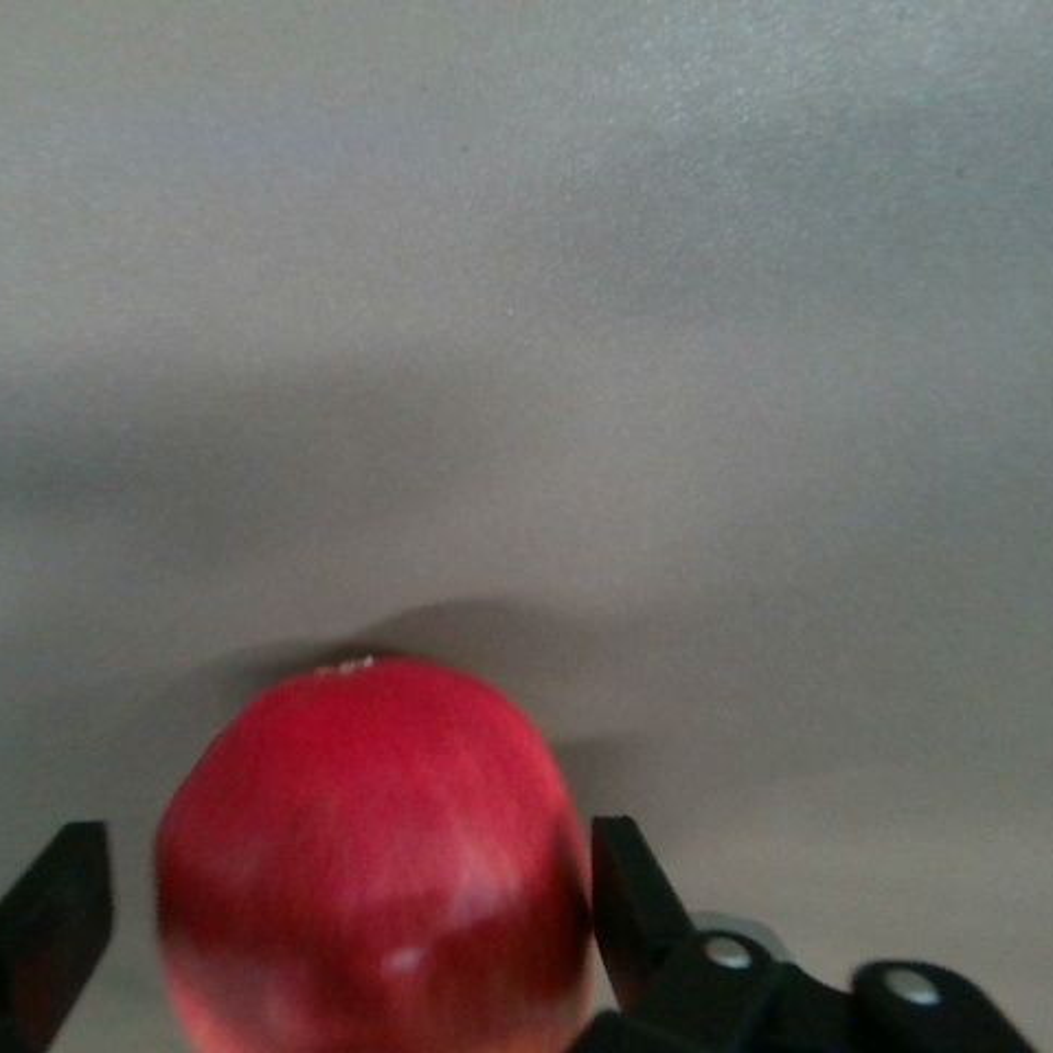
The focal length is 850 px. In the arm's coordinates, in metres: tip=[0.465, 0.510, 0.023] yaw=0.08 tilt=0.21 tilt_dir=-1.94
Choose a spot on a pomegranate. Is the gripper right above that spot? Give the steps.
Pomegranate: pixel (369, 856)
Going straight down, the gripper lands at: (351, 838)
Error right in the picture ≈ 0.008 m
Error up in the picture ≈ 0.023 m, after correcting for the viewing angle (in raw pixels, the point is below the landing spot)
Picture right, in the arm's axes = (cos(yaw), sin(yaw)) = (cos(0.08), sin(0.08)) = (0.997, 0.080)
Picture up, in the arm's axes = (-sin(yaw), cos(yaw)) = (-0.080, 0.997)
Move = error right × picture right + error up × picture up = 0.008 × (0.997, 0.080) + 0.023 × (-0.080, 0.997) = (0.006, 0.024) m
Target = tip + move = (0.465, 0.510) + (0.006, 0.024) = (0.471, 0.534) m
Length of the move = √(0.006² + 0.024²) = 0.025 m
Lined up (within 0.02 m)? 0.025 ≥ 0.02, so no
